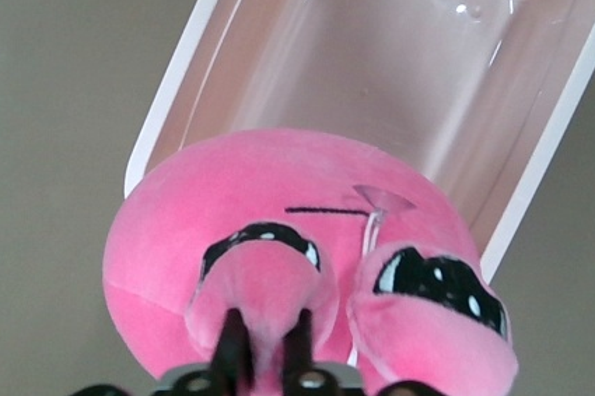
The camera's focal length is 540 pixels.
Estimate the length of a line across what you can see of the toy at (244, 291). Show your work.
Physical span ≈ 14.7 cm
Edges: (112, 315), (474, 250)
Apparent span = √((474 - 112)² + (315 - 250)²) = 368 px
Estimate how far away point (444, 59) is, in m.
0.457
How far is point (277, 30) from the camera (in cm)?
45.7
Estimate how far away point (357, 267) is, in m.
0.194
